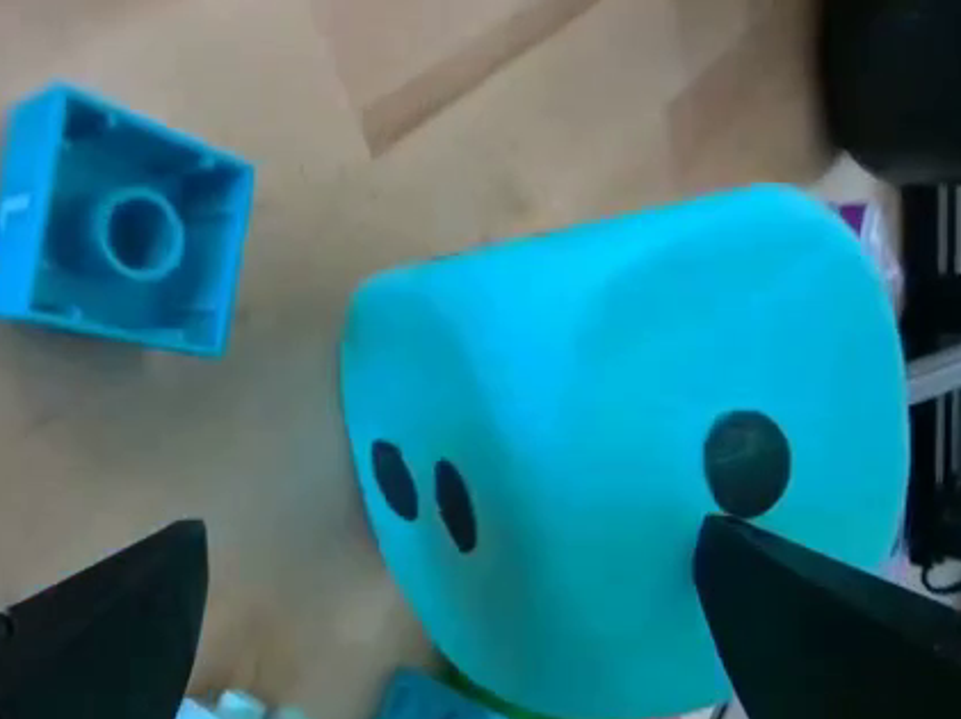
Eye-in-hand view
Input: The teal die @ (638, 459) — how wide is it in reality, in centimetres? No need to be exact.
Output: approx. 10 cm
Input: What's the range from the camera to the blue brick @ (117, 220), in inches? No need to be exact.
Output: approx. 4 in
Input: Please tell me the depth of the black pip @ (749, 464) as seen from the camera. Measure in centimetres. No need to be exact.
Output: approx. 11 cm
